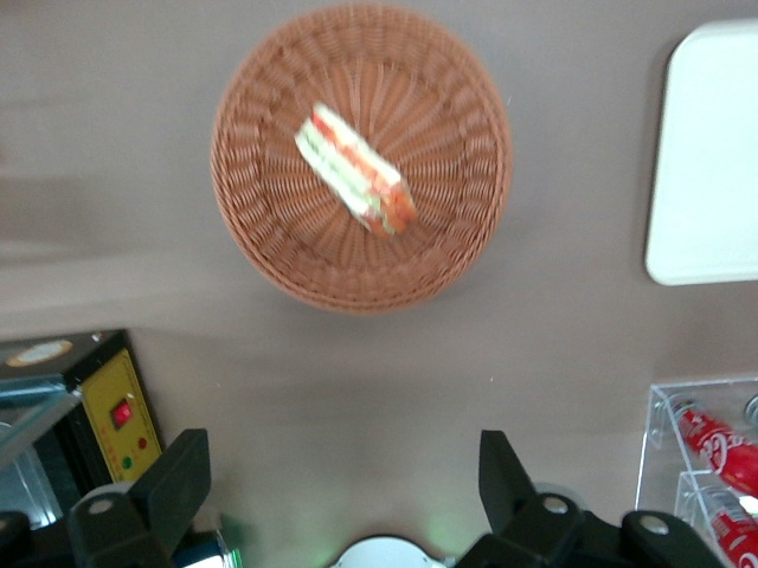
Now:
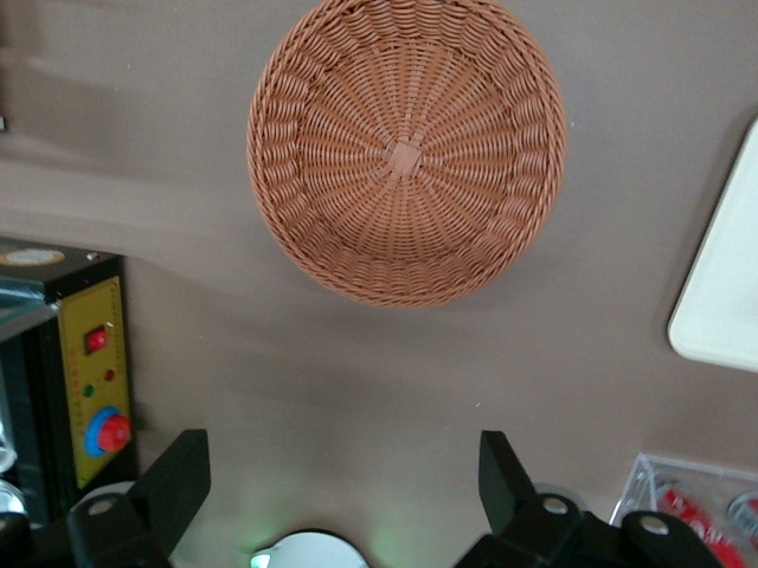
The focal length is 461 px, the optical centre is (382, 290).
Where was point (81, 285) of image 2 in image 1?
[95, 367]
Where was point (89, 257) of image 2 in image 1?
[95, 338]
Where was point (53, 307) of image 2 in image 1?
[76, 393]
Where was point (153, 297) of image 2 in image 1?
[164, 360]
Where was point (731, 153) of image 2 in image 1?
[657, 91]
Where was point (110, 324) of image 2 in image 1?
[131, 396]
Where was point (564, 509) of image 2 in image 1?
on the gripper
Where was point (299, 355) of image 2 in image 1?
[314, 377]
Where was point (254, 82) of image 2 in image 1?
[208, 138]
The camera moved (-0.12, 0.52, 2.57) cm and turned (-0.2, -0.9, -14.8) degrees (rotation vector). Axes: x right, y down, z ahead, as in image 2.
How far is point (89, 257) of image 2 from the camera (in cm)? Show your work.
In image 1: (95, 338)
Lens distortion: small
Corrected for the turn = (95, 338) rotated by (0.2, 0.9, 14.8) degrees = (102, 263)
Shift in x = 102 - 89 = 13 px
Pixels from centre = 102 - 382 = -280 px
Depth = (focal length · move right - pixels from centre · move ahead) / shift = (461 · (-0.12) - (-280) · 2.57) / 13 = (-55.32 - (-719.6)) / 13 = 664.28 / 13 = 51.1 cm
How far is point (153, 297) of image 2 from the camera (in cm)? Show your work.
In image 1: (164, 360)
Lens distortion: small
Corrected for the turn = (164, 360) rotated by (0.2, 0.9, 14.8) degrees = (162, 301)
Shift in x = 162 - 153 = 9 px, too small to triangulate
Estimated depth ≈ 55.4 cm
